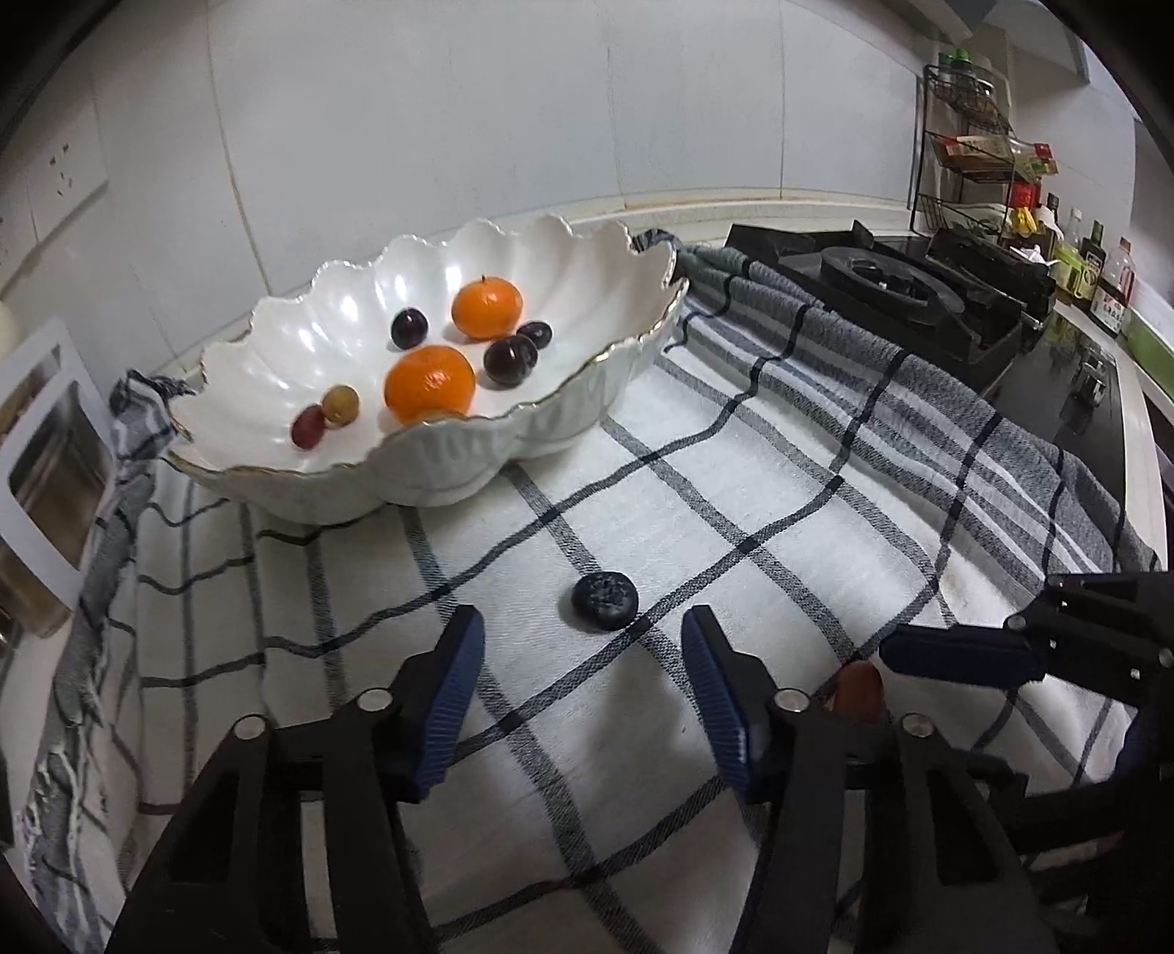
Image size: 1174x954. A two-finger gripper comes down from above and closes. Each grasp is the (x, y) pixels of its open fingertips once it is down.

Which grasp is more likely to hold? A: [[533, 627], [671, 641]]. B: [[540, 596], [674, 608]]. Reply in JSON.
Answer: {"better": "B", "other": "slips"}

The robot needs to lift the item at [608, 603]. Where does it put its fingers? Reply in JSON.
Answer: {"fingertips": [[600, 560], [611, 658]]}

